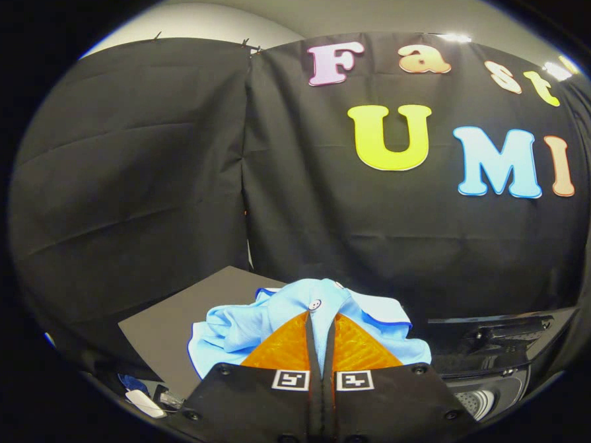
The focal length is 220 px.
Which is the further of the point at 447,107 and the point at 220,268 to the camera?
the point at 220,268

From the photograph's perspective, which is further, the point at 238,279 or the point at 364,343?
the point at 238,279

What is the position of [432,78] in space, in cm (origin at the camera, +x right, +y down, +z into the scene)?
(53.0, -69.7, 55.8)

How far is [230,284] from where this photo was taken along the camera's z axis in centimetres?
41.0

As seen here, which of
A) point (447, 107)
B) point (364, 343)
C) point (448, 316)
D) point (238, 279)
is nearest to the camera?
point (364, 343)

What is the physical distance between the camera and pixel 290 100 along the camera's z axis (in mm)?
824

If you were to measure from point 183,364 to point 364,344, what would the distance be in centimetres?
25.8

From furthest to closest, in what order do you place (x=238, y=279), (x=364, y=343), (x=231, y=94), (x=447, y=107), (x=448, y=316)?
(x=231, y=94), (x=448, y=316), (x=447, y=107), (x=238, y=279), (x=364, y=343)

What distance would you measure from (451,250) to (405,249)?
0.612 ft

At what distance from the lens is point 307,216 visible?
0.914 m

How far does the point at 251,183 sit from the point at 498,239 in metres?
1.040

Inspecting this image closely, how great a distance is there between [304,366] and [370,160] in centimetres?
82.8

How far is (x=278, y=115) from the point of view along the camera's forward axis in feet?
2.786

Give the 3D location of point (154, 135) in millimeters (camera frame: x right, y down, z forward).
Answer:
(-526, -355, 598)

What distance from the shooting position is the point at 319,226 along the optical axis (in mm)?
908

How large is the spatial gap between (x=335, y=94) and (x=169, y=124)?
2.244ft

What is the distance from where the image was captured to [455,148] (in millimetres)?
589

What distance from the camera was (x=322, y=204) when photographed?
0.886 metres

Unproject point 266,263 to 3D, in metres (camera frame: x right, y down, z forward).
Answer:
(-0.141, 0.228, 1.005)

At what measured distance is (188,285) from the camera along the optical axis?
2.552 feet

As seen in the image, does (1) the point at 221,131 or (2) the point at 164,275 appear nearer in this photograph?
(2) the point at 164,275

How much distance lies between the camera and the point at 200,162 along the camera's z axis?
2.520 ft

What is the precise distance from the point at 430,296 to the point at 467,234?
0.334 meters
